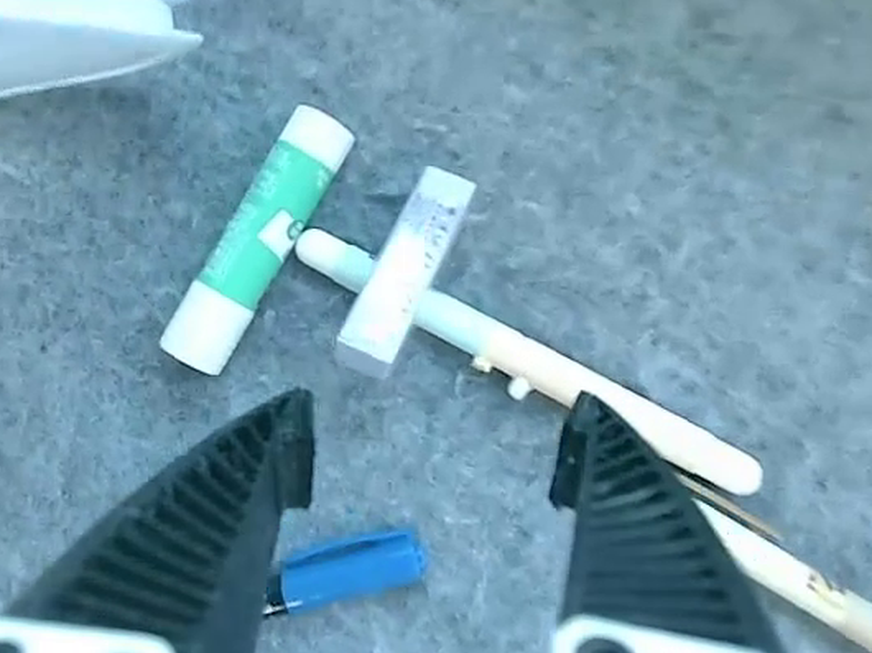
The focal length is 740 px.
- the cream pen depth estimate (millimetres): 203
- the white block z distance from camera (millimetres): 191
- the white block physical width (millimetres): 15
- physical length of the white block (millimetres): 61
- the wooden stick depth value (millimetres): 192
